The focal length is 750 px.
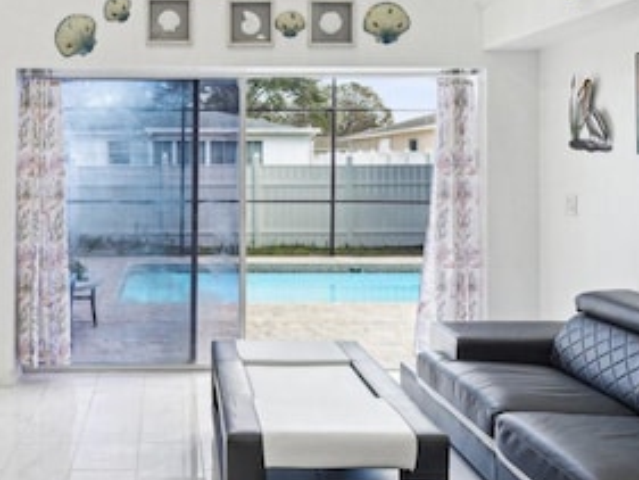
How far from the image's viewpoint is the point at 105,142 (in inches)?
197

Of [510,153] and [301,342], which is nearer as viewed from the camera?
[301,342]

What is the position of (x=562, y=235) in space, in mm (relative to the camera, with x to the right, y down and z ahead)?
(1440, -57, 5065)

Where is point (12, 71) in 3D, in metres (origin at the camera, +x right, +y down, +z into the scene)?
(-1.97, -1.08, 4.51)

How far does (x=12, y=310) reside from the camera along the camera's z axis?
15.5 feet

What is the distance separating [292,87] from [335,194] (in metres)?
1.05

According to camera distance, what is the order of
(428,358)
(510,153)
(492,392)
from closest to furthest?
(492,392)
(428,358)
(510,153)

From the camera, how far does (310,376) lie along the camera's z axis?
11.8 ft

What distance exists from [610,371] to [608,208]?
1.18m

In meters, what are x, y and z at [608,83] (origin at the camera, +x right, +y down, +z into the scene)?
(1.53, -0.88, 4.47)

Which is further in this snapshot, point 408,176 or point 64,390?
point 408,176

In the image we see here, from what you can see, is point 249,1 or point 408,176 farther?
point 408,176

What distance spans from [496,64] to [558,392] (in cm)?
239

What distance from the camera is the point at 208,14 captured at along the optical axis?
4758mm

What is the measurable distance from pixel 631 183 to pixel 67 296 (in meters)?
3.42

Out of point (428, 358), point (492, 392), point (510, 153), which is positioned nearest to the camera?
point (492, 392)

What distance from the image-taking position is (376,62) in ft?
16.4

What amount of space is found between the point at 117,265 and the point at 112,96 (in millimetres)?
1181

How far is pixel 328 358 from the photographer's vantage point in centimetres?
391

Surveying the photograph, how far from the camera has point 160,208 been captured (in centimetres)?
514

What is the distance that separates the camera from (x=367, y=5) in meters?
4.96

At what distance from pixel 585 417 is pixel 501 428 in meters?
0.31

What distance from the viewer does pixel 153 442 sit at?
396 centimetres
